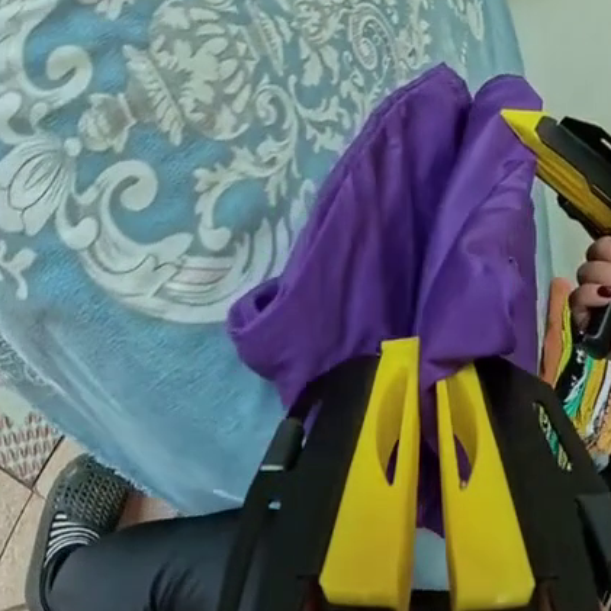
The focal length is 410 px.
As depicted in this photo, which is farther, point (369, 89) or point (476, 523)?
point (369, 89)

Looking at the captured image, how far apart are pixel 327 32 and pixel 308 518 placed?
0.25 m

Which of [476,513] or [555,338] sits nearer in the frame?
[476,513]

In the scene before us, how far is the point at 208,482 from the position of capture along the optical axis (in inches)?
8.53

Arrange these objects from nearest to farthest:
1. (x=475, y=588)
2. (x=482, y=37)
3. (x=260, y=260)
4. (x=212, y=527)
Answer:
1. (x=475, y=588)
2. (x=260, y=260)
3. (x=212, y=527)
4. (x=482, y=37)

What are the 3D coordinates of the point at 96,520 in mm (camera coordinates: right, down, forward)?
(-298, 265, 478)

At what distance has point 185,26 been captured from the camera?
144 millimetres

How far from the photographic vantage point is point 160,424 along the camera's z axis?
0.587 feet

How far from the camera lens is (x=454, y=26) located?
399 mm

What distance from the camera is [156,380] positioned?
0.512 feet

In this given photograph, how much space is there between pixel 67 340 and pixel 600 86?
0.95 metres

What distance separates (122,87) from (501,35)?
0.69 m

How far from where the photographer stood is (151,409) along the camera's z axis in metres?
0.17

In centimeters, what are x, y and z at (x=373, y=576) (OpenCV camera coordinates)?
(0.9, 4.5, 5.8)

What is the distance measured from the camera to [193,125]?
0.15 metres

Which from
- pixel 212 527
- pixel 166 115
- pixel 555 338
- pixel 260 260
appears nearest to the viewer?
pixel 166 115

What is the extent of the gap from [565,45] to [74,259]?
0.90 metres

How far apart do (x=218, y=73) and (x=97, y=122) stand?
0.202ft

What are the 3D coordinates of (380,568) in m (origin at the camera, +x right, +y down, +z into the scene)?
(0.011, 0.044, 0.060)

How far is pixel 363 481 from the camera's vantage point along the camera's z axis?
0.08 metres

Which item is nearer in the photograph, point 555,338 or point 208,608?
point 208,608

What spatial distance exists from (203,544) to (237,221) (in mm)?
192

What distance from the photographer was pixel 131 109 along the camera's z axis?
12.7 cm
